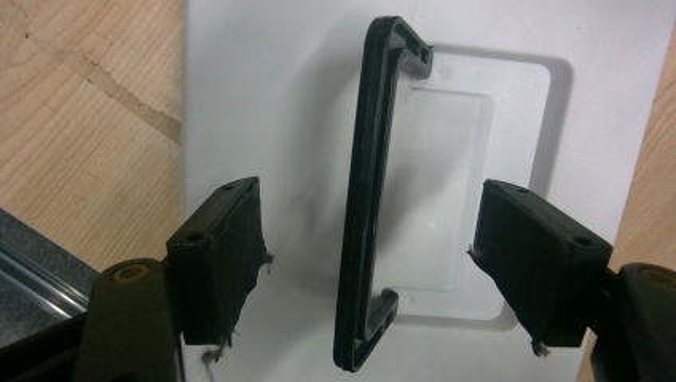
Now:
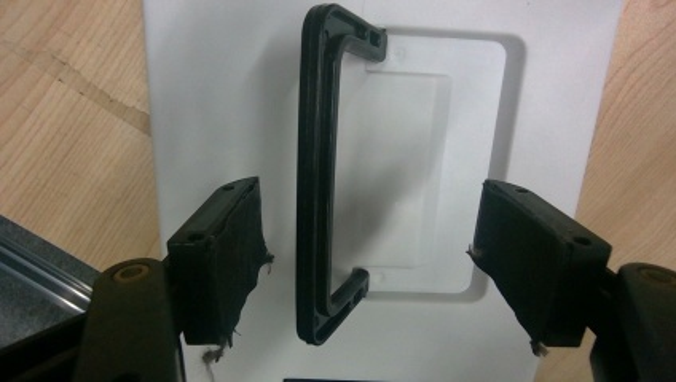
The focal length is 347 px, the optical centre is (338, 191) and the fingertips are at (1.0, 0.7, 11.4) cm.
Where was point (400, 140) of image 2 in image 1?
[440, 158]
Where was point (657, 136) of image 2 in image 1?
out of view
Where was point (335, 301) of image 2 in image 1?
[370, 324]
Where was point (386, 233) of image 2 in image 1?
[418, 253]
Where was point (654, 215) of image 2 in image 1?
out of view
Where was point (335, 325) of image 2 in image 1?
[369, 351]
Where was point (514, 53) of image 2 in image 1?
[559, 77]
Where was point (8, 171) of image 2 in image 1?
[26, 171]
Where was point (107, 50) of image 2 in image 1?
[140, 53]
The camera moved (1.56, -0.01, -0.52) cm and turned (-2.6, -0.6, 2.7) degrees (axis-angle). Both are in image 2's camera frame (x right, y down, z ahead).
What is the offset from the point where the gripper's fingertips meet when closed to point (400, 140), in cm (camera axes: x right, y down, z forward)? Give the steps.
Same point in image 1: (440, 158)
Lens distortion: small
With the camera's turn undone = (440, 158) rotated by (2.6, 0.6, -2.7) degrees = (442, 137)
Parallax in x = 442 - 400 = 42 px
Pixels from centre = 442 - 338 = 104 px
Depth = (focal length · move right - pixels from centre · move ahead) / parallax = (347 · 1.56 - 104 · (-0.52)) / 42 = (541.32 - (-54.08)) / 42 = 595.4 / 42 = 14.2 cm
Right of the camera = (x - centre x) · depth / focal length = (400 - 338) · 14.2 / 347 = 2.5 cm
Down from the camera = (y - centre y) · depth / focal length = (140 - 191) · 14.2 / 347 = -2.1 cm
Offset = (right, down, depth) - fingertips = (2.5, -2.1, 14.2) - (1.0, 0.7, 11.4) = (1.5, -2.8, 2.8) cm
Between the fingers? no
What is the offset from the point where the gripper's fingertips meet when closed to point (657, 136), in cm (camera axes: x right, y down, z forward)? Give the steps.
Same point in image 1: out of view, so can't triangulate
Depth ≈ 15.9 cm
Right of the camera ≈ 14.8 cm
Down from the camera ≈ -2.6 cm
Offset = (right, down, depth) - fingertips = (14.8, -2.6, 15.9) - (1.0, 0.7, 11.4) = (13.8, -3.3, 4.5) cm
Between the fingers? no
